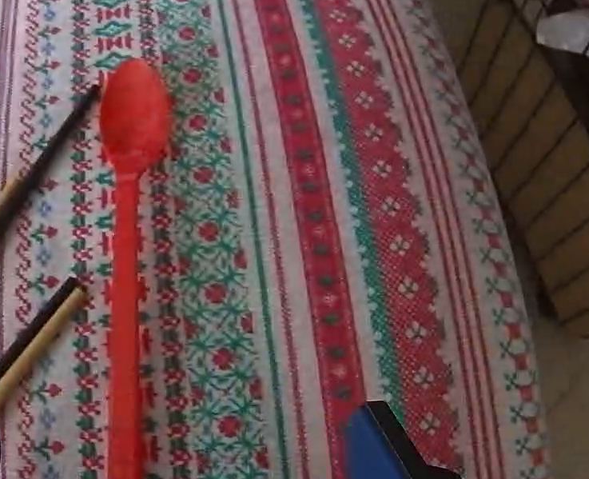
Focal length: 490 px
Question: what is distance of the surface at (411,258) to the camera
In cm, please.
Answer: 20.2cm

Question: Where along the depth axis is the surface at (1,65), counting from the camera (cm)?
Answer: 22.2cm

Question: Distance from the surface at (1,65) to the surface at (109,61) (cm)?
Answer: 4.9cm

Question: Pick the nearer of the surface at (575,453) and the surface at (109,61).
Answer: the surface at (109,61)

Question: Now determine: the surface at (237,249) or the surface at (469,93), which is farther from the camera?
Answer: the surface at (469,93)

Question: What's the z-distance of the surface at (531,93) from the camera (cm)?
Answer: 41.3cm

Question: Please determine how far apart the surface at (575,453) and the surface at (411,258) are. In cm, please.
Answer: 43.0cm

